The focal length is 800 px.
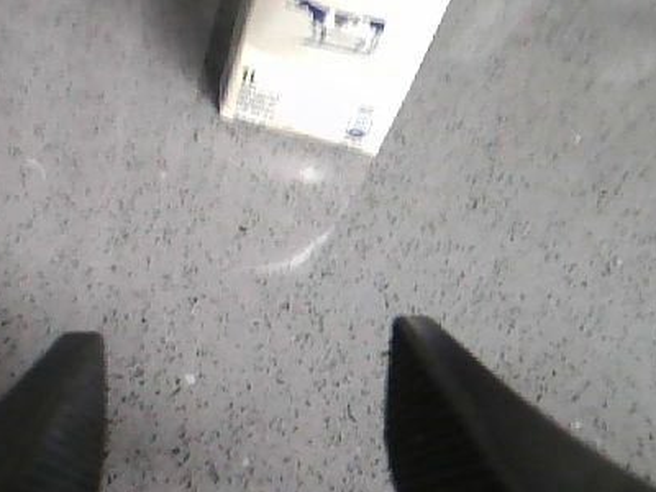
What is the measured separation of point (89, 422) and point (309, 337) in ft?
0.69

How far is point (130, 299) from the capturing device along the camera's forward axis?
295mm

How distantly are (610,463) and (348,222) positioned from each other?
0.865ft

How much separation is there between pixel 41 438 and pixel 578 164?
1.169ft

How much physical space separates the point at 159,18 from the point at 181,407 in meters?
0.20

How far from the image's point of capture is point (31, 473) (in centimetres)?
7.8

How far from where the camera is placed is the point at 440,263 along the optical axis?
345mm

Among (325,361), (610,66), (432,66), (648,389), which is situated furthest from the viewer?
(610,66)

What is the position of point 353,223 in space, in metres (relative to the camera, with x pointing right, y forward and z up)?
(0.011, 0.343, 0.009)

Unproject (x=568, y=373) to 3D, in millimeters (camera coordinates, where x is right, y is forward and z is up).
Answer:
(94, 333, -49)

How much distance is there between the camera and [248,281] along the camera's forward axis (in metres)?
0.31

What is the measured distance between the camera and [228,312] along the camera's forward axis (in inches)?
11.95

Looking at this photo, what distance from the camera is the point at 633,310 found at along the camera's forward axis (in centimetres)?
35.9

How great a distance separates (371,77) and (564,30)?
186mm

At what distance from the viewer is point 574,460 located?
8.1 cm

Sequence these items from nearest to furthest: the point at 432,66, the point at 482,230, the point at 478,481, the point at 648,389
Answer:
1. the point at 478,481
2. the point at 648,389
3. the point at 482,230
4. the point at 432,66

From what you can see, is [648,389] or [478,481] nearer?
[478,481]

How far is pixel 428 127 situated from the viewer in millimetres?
389

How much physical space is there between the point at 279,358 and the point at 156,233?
6.9 cm

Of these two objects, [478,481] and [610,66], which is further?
[610,66]

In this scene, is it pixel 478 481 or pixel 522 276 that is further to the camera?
pixel 522 276

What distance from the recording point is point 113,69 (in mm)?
353

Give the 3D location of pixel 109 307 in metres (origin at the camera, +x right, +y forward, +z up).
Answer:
(-0.080, 0.291, -0.022)
